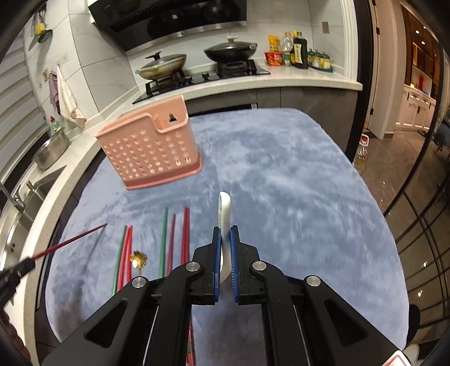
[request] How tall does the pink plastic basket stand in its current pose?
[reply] 143 millimeters
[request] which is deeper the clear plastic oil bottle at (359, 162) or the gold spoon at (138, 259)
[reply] the clear plastic oil bottle
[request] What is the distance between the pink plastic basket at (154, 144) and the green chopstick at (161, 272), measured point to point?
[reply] 213 millimeters
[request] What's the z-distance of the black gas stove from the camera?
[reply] 881 millimeters
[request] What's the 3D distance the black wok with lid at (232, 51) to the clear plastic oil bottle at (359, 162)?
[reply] 1279 millimeters
